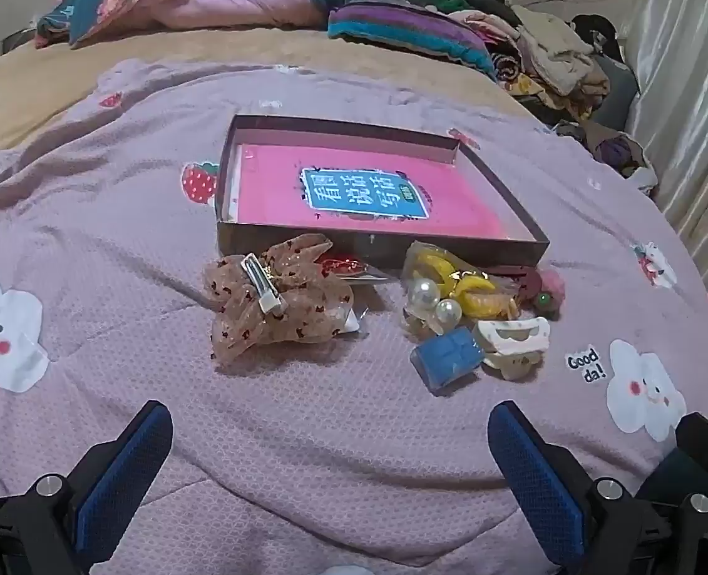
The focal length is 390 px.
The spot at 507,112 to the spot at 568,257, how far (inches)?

24.0 inches

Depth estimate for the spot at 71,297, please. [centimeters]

23.2 centimeters

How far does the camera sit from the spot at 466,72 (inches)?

43.2 inches

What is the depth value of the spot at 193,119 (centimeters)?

44.0 centimeters

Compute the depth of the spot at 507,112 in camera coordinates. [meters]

0.841 meters

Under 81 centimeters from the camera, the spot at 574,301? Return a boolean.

true

